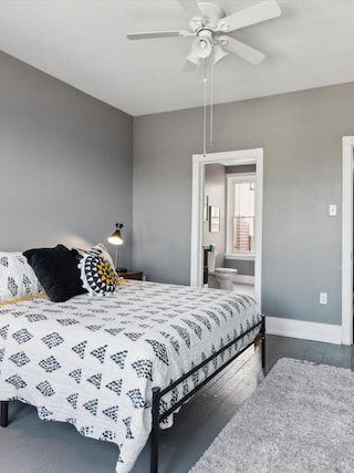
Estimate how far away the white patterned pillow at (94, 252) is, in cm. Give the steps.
Edges: (75, 248), (115, 265)
Actual size ≈ 42.4 cm
Apparent size = √((115 - 75)² + (265 - 248)²) = 43 px
Focal length ≈ 340 px
Depth = focal length × actual size / apparent size = 340 × 42.4 / 43 = 335.3 cm
